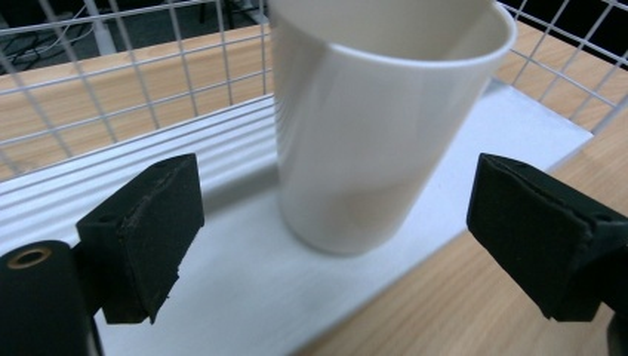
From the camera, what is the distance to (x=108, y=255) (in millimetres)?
62

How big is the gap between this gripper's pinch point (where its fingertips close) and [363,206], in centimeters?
1.7

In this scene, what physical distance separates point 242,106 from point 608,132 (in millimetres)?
306

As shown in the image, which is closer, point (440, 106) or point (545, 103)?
point (440, 106)

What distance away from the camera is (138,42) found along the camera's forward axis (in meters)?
1.47

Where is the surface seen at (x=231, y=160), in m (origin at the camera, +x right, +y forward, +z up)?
(-0.049, 0.192, 0.010)

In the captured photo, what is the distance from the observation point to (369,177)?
109 mm

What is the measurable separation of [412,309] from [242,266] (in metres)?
0.09

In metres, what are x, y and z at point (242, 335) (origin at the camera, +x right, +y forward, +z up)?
(-0.030, 0.132, -0.065)

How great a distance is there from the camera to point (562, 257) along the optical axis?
67 millimetres

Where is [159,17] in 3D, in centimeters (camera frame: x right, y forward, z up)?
(-81.0, 166.8, 84.2)

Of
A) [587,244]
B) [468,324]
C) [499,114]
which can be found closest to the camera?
[587,244]

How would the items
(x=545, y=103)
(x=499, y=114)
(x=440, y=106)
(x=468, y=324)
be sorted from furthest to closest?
(x=545, y=103) → (x=499, y=114) → (x=468, y=324) → (x=440, y=106)

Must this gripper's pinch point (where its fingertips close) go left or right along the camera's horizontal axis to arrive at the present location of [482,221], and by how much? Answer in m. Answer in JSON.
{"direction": "right", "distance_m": 0.036}

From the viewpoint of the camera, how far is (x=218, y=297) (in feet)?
0.46

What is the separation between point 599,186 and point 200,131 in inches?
11.06

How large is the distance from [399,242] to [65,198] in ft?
0.57

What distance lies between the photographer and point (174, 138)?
7.85 inches

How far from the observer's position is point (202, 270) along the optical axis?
0.15m

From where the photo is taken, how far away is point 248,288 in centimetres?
14.4

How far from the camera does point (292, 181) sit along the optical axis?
134mm

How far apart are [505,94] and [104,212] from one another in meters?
0.30

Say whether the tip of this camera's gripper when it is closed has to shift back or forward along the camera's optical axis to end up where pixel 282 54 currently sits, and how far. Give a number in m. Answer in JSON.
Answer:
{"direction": "back", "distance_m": 0.018}

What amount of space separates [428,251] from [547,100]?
233mm

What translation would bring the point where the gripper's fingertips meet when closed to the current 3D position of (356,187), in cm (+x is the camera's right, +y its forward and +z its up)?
(0.5, 0.3, -0.1)

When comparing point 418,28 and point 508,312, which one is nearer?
point 418,28

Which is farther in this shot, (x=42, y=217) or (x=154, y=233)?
(x=42, y=217)
